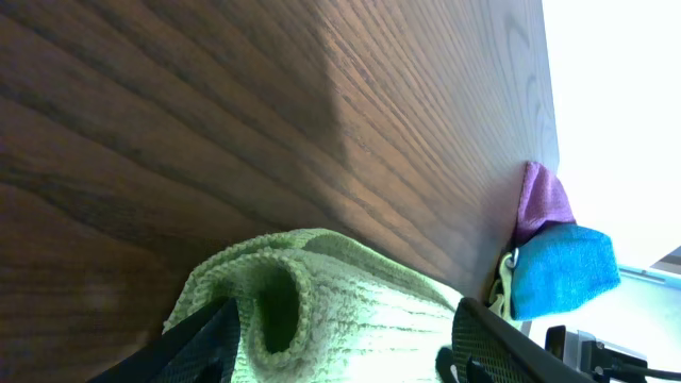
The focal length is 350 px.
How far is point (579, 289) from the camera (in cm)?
44.6
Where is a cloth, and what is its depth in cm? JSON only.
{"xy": [566, 271], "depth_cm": 45.4}
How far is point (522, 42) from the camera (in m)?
0.37
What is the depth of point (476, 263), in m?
0.37
